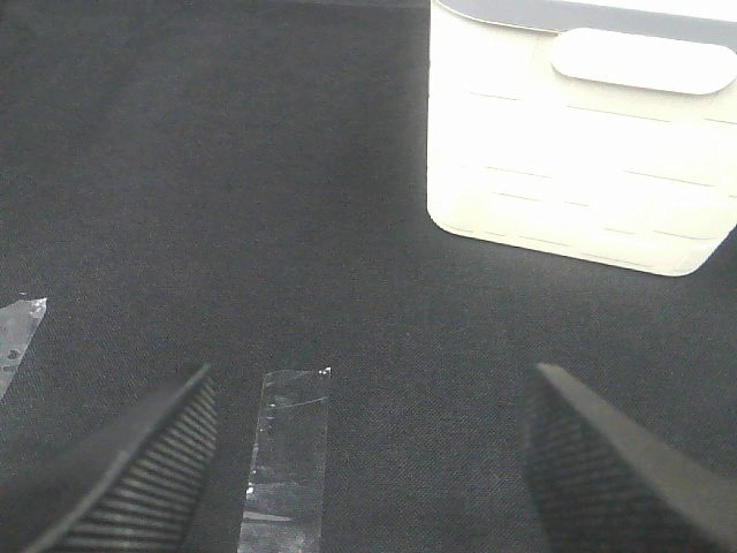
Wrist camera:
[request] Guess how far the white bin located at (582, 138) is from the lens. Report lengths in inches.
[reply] 13.5 in, roughly.
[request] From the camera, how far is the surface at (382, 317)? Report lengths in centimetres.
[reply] Approximately 39.7 cm.
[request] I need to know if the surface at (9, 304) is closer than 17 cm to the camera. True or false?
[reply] False
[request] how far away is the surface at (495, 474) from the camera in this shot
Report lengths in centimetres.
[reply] Roughly 33.3 cm from the viewpoint.
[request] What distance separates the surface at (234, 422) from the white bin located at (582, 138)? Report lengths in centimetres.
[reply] My estimate is 27.0 cm.
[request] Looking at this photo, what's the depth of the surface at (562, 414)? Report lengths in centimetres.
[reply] It's roughly 9.9 cm from the lens.
